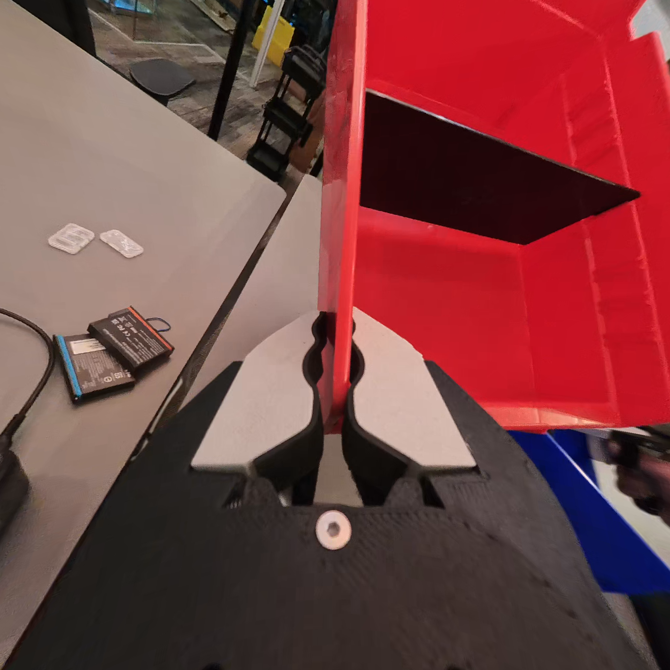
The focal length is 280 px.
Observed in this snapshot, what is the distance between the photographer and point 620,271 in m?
0.182

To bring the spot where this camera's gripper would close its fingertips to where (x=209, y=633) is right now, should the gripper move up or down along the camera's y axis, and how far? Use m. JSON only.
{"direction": "down", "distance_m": 0.052}

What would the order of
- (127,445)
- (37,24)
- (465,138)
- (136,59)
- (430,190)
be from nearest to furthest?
(465,138) < (430,190) < (127,445) < (37,24) < (136,59)

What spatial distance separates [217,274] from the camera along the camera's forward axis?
0.364 m

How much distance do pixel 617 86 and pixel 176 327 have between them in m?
0.408

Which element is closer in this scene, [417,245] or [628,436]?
[417,245]

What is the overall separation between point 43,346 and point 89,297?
5.9 cm

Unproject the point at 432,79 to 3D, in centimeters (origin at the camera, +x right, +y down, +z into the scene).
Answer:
(7.9, -20.7, 22.7)

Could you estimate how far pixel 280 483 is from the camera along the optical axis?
0.071 meters

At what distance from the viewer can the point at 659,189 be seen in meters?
0.171

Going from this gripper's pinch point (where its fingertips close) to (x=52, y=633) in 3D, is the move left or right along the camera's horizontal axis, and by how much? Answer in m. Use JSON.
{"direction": "left", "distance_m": 0.042}

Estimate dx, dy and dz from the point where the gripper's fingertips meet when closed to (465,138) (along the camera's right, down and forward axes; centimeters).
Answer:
(6.7, -9.1, 0.3)

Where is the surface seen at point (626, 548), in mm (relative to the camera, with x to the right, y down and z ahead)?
(268, 196, 259)

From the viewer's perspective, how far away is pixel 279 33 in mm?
4086

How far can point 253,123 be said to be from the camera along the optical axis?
8.443 feet

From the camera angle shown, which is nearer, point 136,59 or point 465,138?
point 465,138

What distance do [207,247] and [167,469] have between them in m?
0.378

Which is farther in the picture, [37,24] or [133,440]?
[37,24]

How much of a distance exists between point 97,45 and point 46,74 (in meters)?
2.360

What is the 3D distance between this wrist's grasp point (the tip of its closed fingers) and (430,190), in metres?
0.111

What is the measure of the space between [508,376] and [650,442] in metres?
0.341

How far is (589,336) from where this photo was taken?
19.3 centimetres

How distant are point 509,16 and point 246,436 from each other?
31.6cm

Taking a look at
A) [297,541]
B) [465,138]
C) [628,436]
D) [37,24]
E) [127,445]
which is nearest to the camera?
[297,541]

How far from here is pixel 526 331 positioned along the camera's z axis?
230mm

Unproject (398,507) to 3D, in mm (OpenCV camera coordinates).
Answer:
(12, 34, 55)

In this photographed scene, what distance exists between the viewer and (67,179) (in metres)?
0.318
